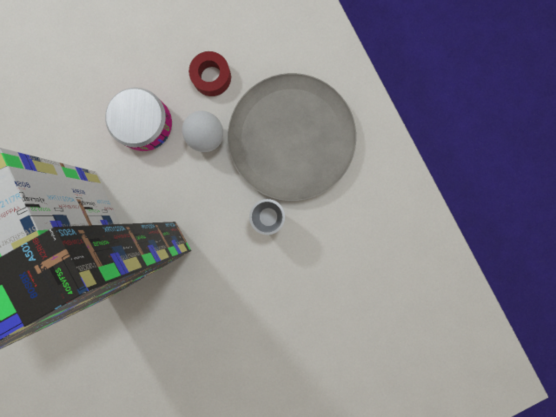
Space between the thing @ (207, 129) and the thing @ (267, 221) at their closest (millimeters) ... 101
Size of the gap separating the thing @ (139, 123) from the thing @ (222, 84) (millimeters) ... 52
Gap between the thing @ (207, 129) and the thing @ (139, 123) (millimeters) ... 27
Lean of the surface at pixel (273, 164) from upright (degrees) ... 90
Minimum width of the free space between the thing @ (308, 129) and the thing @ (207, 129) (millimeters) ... 7
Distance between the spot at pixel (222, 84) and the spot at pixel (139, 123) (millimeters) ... 130
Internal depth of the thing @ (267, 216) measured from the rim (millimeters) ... 50
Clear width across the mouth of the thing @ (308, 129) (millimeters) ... 185
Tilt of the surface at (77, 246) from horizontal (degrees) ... 90
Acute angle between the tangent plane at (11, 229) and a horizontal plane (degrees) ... 0
